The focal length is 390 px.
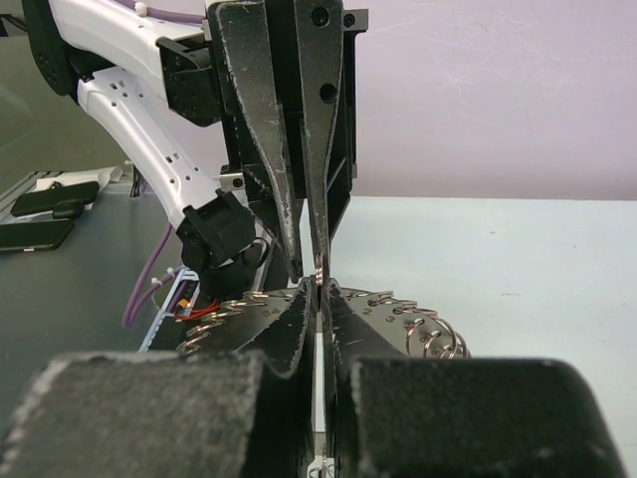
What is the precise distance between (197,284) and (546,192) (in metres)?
0.680

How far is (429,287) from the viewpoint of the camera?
0.562 m

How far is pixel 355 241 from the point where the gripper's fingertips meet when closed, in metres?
0.500

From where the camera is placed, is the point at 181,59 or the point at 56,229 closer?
the point at 181,59

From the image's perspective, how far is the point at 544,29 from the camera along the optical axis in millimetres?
591

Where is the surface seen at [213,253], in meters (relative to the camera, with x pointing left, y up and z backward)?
(0.128, -0.014, -0.453)

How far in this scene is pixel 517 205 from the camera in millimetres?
711

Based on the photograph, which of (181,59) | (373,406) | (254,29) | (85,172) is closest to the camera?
(373,406)

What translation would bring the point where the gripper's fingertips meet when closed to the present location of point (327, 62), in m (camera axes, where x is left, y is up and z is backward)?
(-0.003, 0.097, -0.023)

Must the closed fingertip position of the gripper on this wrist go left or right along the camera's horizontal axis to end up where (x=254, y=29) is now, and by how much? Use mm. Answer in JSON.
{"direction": "left", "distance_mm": 29}

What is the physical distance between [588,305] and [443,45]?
0.444m

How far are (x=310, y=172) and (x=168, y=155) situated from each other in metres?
0.344

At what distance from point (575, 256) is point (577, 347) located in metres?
0.183

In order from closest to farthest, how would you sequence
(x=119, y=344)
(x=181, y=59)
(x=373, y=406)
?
(x=373, y=406) < (x=181, y=59) < (x=119, y=344)

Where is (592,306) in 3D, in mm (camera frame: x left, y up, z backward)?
(-368, -89, -525)

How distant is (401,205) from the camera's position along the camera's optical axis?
0.722 metres

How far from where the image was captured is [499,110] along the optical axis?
0.674 m

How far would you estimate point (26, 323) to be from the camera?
529mm

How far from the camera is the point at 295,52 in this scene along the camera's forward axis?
0.604 feet

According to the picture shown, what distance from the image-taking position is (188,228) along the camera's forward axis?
45.4cm

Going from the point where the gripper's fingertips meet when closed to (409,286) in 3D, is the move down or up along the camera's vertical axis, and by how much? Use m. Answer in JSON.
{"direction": "down", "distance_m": 0.048}

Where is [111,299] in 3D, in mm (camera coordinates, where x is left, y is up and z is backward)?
(305, -84, -558)

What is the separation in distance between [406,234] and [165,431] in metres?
0.644

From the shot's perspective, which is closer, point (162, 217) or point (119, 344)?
point (119, 344)

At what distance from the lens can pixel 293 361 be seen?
0.072m

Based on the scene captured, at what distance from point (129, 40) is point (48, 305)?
0.410 meters

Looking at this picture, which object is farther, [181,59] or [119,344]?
[119,344]
